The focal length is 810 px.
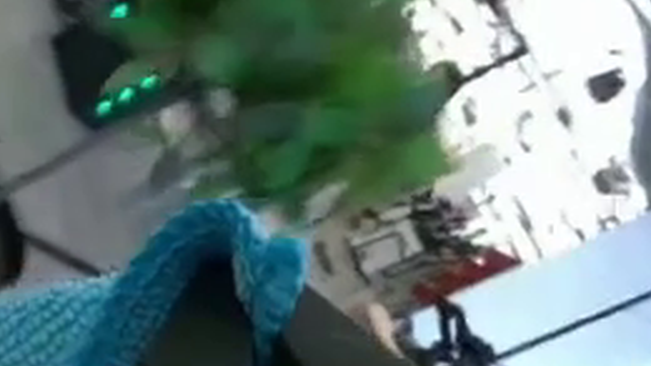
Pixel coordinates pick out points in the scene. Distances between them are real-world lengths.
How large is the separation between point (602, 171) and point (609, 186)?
0.262ft

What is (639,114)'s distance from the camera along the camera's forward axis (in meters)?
4.175

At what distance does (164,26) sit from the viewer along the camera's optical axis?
1.382 ft

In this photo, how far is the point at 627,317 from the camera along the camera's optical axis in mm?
3572

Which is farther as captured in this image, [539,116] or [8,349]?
[539,116]

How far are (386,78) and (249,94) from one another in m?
0.066

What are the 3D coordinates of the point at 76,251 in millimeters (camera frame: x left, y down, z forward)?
(931, 260, 2922)

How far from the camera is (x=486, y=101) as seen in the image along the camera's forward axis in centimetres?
417.7

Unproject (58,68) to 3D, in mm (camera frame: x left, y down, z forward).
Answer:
(1199, -516, 3492)

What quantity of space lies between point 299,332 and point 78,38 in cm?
372.7

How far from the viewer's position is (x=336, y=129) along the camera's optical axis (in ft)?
1.317

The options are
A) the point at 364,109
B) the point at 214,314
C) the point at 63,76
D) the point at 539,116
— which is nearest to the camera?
the point at 214,314

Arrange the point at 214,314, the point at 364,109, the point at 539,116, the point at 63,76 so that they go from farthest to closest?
1. the point at 539,116
2. the point at 63,76
3. the point at 364,109
4. the point at 214,314

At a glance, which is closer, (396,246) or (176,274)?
(176,274)

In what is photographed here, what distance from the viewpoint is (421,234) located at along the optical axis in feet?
13.865

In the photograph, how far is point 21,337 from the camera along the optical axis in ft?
0.296

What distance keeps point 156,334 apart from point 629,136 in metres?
4.357

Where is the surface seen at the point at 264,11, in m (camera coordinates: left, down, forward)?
(0.030, -0.081, 0.385)

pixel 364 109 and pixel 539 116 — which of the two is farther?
pixel 539 116

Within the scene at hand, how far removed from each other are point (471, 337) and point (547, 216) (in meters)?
1.027

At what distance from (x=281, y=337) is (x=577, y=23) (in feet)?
14.009

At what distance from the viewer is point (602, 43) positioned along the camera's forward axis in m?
4.125

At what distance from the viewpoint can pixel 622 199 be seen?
4.225m
